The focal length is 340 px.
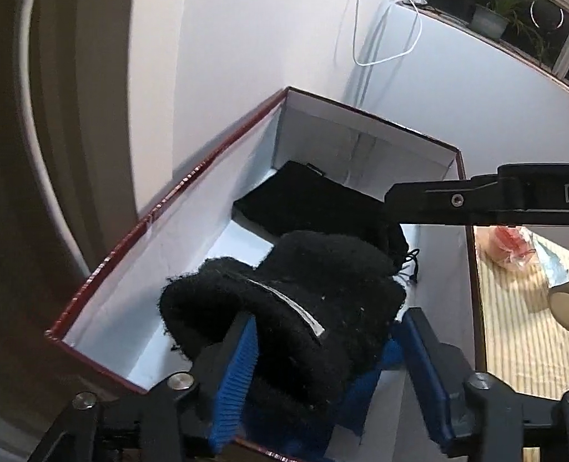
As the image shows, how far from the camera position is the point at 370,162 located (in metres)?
0.35

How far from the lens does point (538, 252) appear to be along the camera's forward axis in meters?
0.30

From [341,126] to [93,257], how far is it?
25.8 centimetres

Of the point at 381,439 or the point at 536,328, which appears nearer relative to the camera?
the point at 381,439

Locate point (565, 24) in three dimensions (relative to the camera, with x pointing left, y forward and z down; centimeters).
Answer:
(-111.4, 83.9, -86.7)

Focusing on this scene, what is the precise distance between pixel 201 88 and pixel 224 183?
92 millimetres

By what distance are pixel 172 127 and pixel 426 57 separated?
0.65 metres

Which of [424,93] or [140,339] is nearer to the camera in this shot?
[140,339]

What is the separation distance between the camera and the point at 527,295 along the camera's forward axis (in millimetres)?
311

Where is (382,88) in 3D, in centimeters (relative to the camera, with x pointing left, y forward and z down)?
(-21.5, 70.0, -32.4)

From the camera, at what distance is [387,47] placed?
2.095 ft

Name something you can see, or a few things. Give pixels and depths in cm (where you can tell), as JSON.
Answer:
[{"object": "white-lined box", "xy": [448, 280], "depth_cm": 21.6}, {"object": "black knit hat", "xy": [293, 303]}]

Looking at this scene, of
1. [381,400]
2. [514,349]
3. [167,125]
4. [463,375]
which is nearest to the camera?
[463,375]

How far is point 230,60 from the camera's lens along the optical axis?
0.674 ft

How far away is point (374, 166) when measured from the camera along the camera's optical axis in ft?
1.14

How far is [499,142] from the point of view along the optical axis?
649mm

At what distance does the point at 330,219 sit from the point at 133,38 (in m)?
0.24

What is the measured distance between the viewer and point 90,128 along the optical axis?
0.14 m
